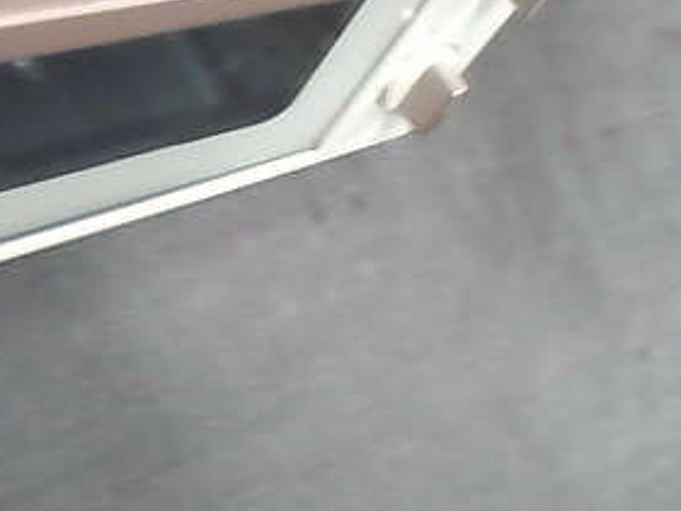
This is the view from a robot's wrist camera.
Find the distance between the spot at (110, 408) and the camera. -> 0.405 meters
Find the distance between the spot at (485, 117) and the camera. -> 0.590 meters
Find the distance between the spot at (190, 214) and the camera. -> 0.469 meters
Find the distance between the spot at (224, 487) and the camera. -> 0.407 meters
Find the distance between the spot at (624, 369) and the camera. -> 0.538 meters
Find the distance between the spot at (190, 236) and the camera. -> 0.464 meters
